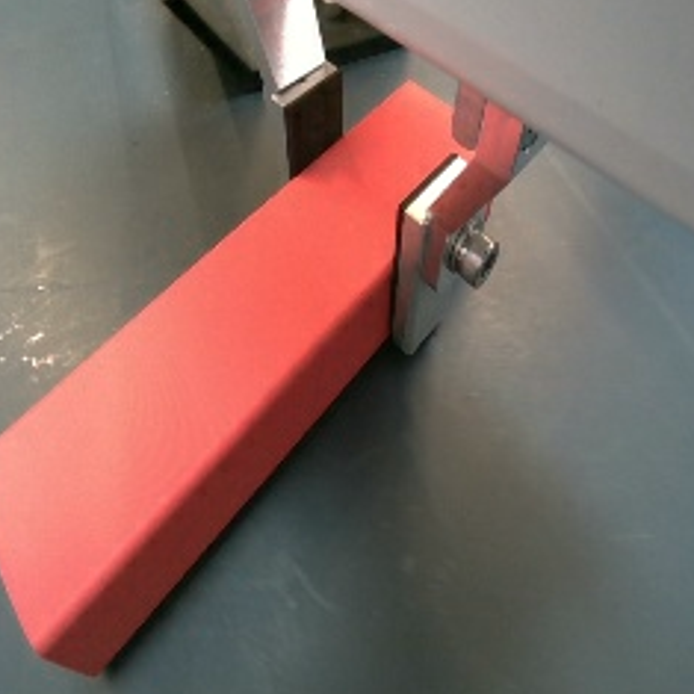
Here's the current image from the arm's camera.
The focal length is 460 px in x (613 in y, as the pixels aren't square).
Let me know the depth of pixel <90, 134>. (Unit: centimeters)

around 18.9 cm

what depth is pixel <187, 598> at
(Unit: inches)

around 4.4 in

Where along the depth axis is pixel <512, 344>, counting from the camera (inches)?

around 5.7 in

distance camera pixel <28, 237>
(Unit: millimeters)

around 164 mm

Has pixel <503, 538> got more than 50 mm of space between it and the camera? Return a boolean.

true

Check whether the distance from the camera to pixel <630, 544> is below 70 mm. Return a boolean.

false

